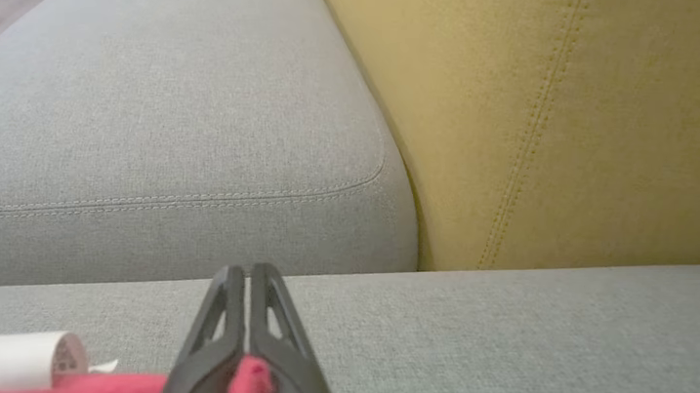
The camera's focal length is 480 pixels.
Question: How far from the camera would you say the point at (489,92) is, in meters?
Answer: 0.364

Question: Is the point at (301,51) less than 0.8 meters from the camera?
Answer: yes

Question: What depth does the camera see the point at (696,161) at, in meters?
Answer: 0.347

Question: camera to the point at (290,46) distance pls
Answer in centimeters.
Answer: 61.2

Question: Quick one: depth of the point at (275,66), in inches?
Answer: 21.4

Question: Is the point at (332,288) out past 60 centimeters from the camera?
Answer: no

